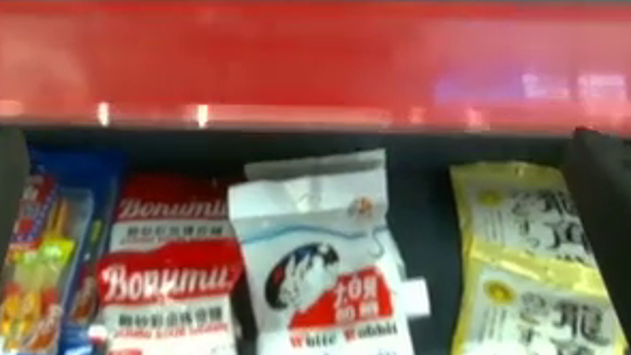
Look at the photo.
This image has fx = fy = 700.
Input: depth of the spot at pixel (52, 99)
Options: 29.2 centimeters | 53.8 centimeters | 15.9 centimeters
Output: 29.2 centimeters
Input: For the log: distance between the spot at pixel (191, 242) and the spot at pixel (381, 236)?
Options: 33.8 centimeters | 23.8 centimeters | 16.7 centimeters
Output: 16.7 centimeters
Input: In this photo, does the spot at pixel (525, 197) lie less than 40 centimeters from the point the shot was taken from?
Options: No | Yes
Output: No
